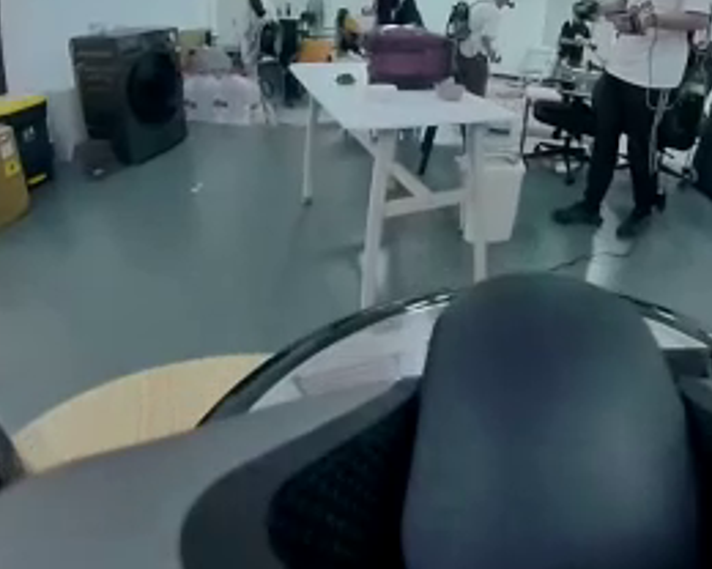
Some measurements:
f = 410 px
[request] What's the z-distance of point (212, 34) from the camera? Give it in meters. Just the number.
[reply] 4.16
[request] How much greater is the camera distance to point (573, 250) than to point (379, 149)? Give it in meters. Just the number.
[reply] 0.57
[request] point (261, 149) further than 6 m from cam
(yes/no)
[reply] No.
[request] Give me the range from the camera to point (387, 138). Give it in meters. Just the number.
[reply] 1.22
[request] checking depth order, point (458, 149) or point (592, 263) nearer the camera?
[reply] point (592, 263)
